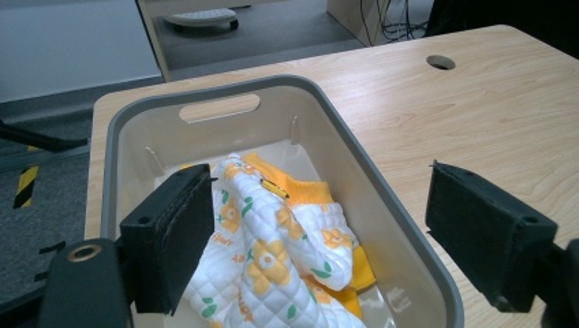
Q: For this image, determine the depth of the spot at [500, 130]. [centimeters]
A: 39.6
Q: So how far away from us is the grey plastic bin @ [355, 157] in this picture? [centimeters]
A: 24.6
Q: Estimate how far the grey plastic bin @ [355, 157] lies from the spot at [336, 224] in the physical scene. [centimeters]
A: 6.2
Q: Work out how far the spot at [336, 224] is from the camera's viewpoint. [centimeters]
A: 26.1
